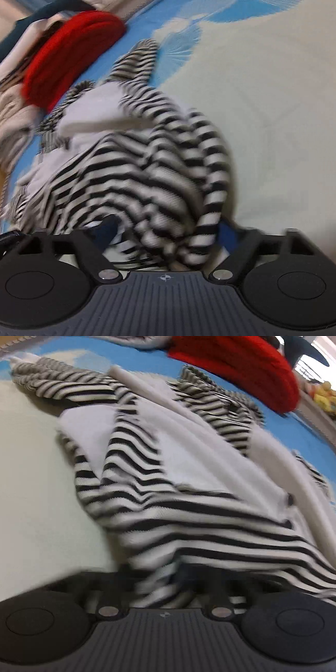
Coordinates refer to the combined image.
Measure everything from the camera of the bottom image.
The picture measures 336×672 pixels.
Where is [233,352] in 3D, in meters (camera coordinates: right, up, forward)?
(0.214, 0.500, 0.453)

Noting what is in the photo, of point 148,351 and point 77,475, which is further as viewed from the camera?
point 148,351

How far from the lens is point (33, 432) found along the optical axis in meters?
0.181

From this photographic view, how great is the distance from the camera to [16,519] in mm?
130

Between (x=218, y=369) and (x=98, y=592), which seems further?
(x=218, y=369)

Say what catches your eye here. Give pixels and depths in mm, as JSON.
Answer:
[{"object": "red knit", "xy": [244, 369], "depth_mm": 497}, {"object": "pale bedsheet", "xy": [16, 491], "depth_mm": 141}]

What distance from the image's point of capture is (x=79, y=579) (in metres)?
0.078

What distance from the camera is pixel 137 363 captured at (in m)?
0.393

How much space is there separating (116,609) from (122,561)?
0.088 m

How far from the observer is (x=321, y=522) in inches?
8.00

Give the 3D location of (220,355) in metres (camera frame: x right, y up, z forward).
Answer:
(0.177, 0.502, 0.481)

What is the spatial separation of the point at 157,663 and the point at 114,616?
0.081ft

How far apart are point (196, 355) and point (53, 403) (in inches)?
21.04

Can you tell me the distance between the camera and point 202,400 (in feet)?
1.003

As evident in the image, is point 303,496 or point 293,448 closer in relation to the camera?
point 303,496

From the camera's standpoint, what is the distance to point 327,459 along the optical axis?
0.582 m

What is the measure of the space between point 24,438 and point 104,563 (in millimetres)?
179

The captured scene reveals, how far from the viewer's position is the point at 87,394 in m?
0.200
